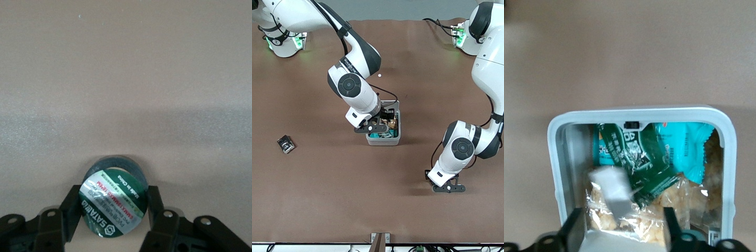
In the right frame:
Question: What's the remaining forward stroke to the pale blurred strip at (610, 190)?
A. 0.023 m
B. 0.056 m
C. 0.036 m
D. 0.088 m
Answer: C.

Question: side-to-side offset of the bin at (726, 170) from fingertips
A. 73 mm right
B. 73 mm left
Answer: A.

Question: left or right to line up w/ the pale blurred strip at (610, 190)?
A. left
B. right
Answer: A.

